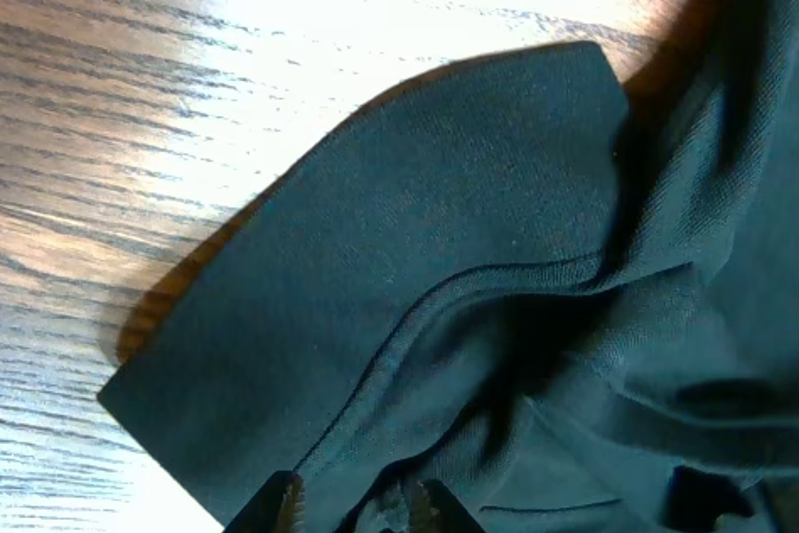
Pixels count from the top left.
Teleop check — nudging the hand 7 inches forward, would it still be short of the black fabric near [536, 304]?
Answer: no
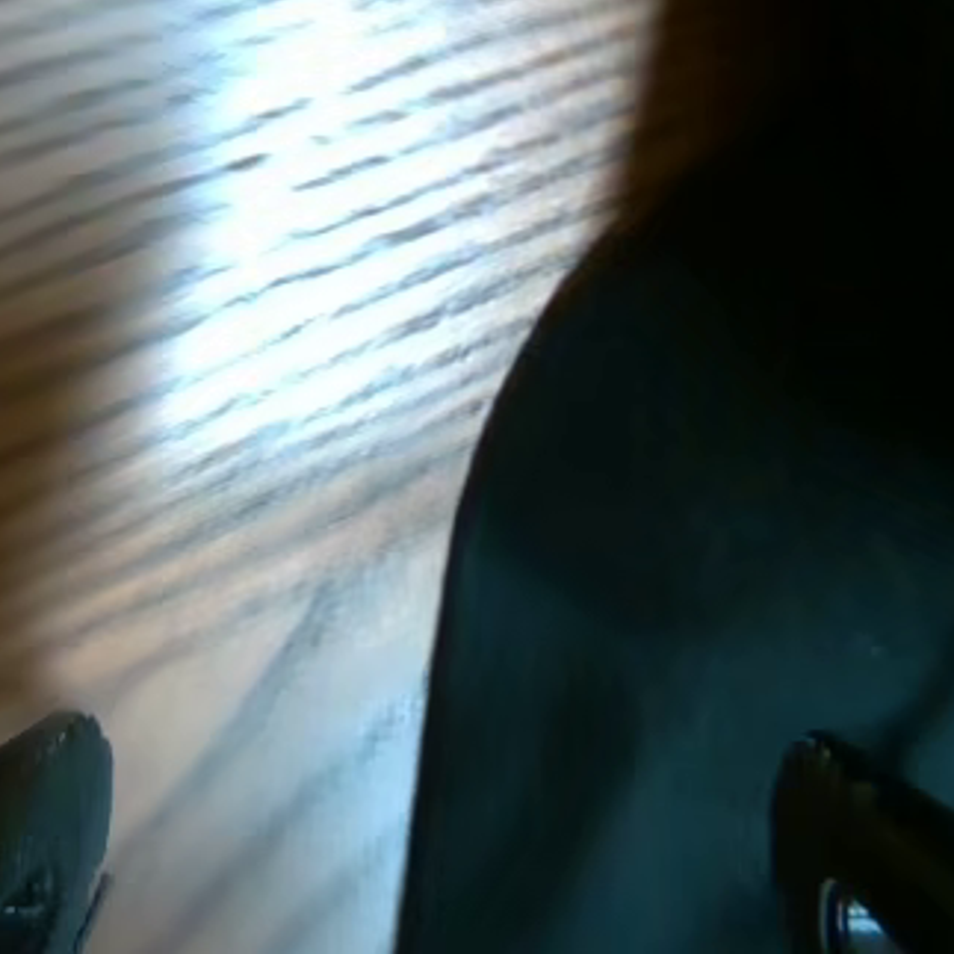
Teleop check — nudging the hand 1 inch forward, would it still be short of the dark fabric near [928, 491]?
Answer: yes
